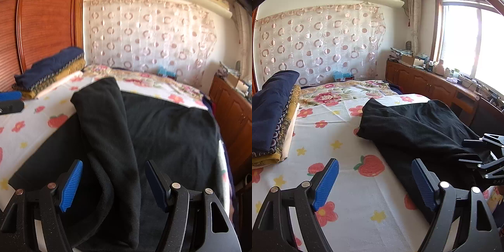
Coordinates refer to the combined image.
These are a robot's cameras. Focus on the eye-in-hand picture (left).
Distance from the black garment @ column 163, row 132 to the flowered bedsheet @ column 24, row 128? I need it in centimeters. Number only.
29.4
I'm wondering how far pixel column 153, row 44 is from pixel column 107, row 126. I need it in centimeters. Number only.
202.7
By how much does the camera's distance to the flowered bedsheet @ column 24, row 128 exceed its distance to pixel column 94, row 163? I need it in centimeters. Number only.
7.4
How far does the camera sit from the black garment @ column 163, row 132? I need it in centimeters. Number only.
20.1
